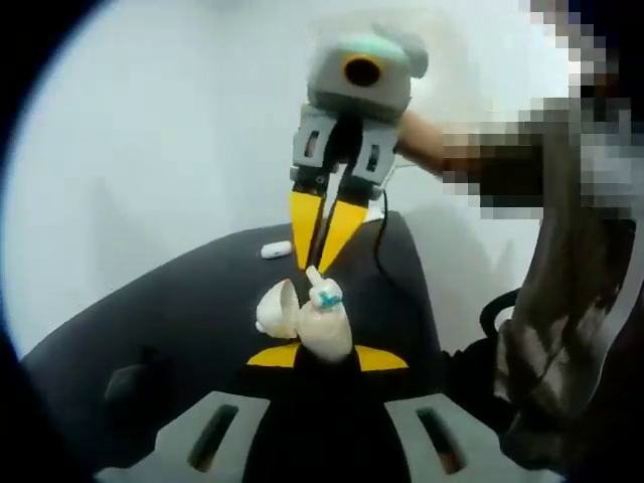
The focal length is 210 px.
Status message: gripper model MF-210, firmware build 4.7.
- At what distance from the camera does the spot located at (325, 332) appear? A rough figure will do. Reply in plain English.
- Seen from the camera, the spot located at (325, 332) lies at a depth of 103 millimeters.
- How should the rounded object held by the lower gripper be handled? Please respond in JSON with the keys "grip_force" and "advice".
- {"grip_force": "gentle", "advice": "Hold the rounded body steadily and avoid straining the open lid."}
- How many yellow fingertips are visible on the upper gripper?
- Two yellow fingertips.
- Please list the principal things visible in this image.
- Two grippers, a cream open case, a small white object, a dark table, a cable and a person's arm.
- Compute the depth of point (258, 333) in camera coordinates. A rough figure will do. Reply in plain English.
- The camera sees point (258, 333) at a depth of 165 millimeters.
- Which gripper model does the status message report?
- MF-210.
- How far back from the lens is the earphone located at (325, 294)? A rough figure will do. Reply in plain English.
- The distance between the camera and the earphone located at (325, 294) comes out to 112 millimeters.
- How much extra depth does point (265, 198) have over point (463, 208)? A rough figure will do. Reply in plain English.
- Behind point (463, 208), at a greater camera distance, sits point (265, 198), by 197 millimeters.
